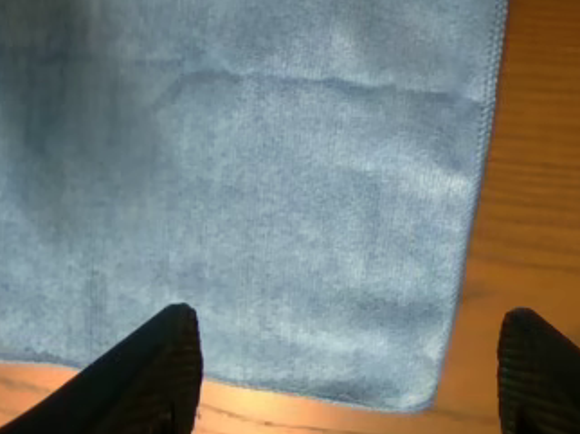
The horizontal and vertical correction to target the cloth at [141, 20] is 0.087 m to the left and 0.014 m up.
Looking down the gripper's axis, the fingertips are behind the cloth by 0.171 m.
